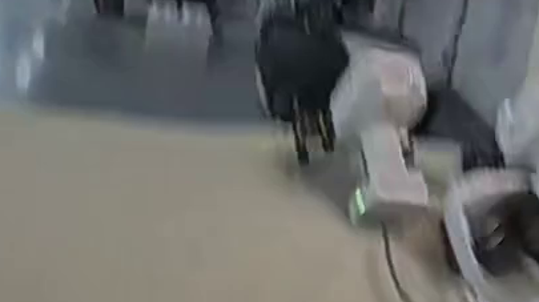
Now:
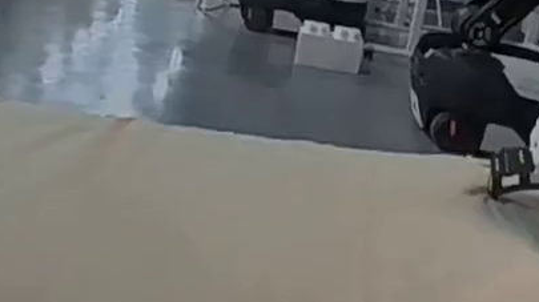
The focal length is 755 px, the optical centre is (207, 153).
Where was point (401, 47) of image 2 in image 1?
[250, 27]
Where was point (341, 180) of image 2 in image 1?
[148, 153]
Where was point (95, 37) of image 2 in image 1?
out of view
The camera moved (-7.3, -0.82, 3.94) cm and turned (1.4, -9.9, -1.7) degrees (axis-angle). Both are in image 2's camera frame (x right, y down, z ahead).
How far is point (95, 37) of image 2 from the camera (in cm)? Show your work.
In image 1: out of view, so can't triangulate
Depth by eye ≈ 361.1 cm
